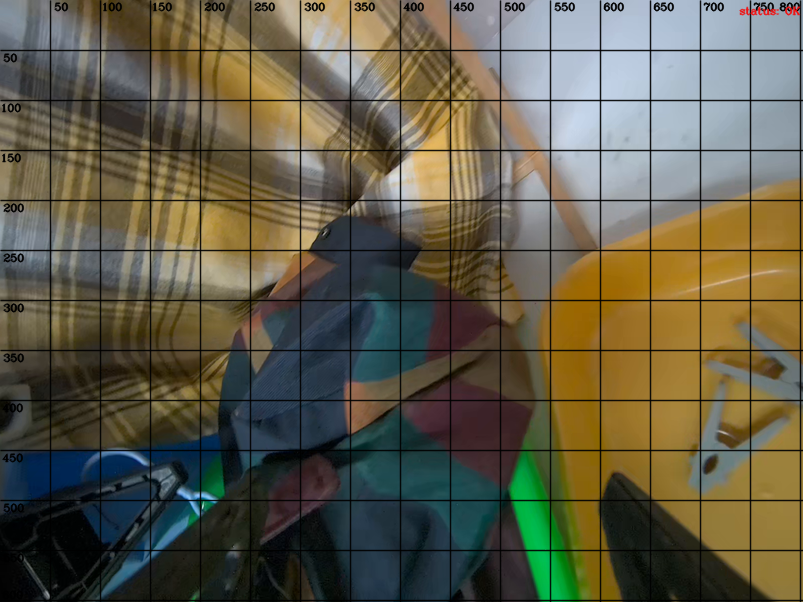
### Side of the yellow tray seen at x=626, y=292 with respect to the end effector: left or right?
right

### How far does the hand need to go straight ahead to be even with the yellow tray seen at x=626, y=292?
14 centimetres

